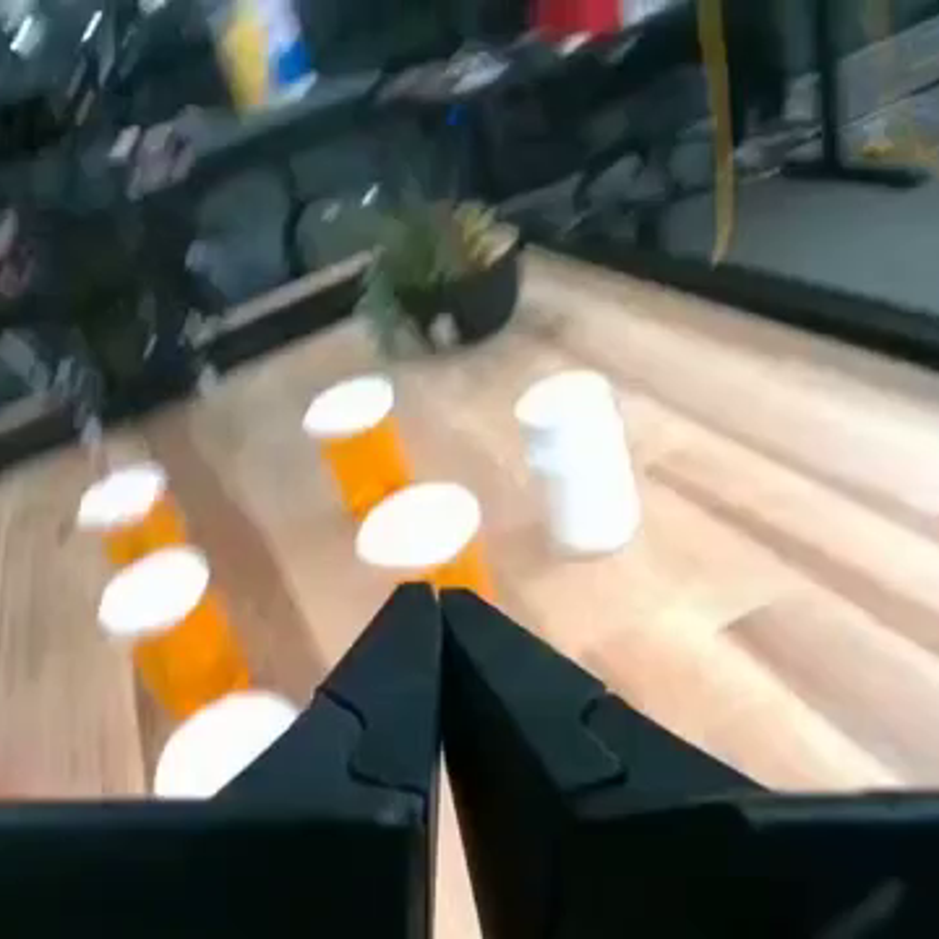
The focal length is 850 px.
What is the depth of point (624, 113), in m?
2.90
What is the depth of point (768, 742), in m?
0.27
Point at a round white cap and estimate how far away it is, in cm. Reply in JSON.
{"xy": [348, 408], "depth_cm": 43.2}
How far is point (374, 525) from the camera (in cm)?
33.0
